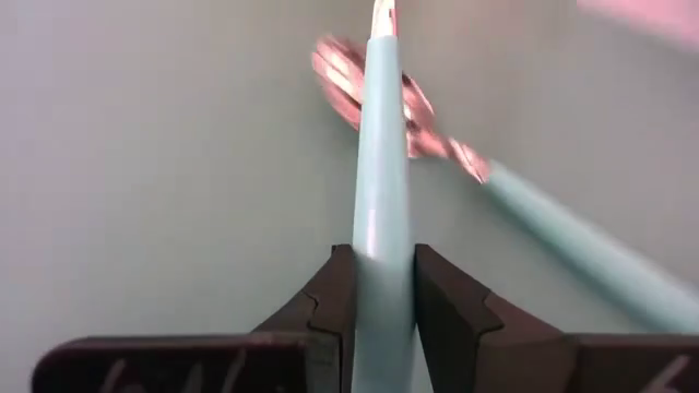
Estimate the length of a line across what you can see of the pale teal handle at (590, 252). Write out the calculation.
Physical span ~ 2.0 cm
Edge pixels: (579, 271), (603, 233)
Apparent span = sqrt((603 - 579)**2 + (271 - 233)**2) = 45 px
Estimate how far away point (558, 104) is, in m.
0.177
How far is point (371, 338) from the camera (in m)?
0.088
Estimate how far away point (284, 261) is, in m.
0.128
